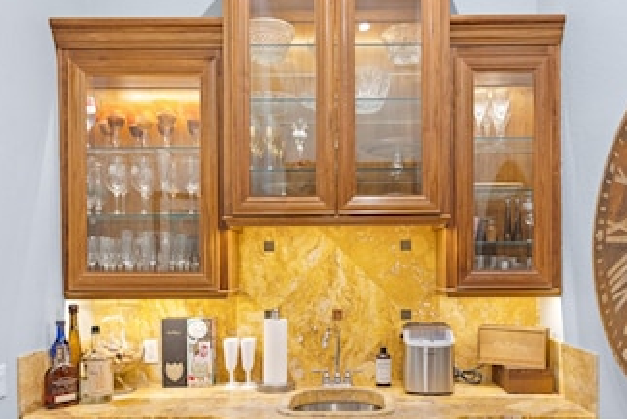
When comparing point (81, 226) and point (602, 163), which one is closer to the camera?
point (602, 163)

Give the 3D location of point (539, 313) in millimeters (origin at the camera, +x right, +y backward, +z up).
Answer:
(1078, -2974, -502)

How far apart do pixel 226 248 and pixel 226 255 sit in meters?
0.03

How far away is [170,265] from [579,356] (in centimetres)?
177

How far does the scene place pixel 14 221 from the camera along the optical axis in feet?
8.03

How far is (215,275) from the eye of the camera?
2794 millimetres

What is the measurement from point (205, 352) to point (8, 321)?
870 mm

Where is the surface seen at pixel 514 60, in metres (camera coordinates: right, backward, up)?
(0.87, -2.80, 0.63)

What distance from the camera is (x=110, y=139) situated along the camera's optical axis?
288 centimetres

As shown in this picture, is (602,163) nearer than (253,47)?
Yes

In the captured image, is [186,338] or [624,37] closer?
[624,37]

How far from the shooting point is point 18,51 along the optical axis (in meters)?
2.55

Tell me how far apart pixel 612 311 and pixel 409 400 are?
3.11ft

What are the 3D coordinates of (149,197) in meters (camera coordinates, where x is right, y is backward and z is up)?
(-0.73, -2.87, 0.04)

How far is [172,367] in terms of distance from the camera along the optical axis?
9.51 feet

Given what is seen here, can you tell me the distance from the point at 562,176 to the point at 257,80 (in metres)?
1.36

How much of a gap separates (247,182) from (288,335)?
0.80 metres

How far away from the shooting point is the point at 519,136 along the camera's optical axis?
9.21 feet

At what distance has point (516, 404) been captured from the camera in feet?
8.24

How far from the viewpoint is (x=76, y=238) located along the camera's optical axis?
110 inches

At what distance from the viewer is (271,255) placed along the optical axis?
310 cm
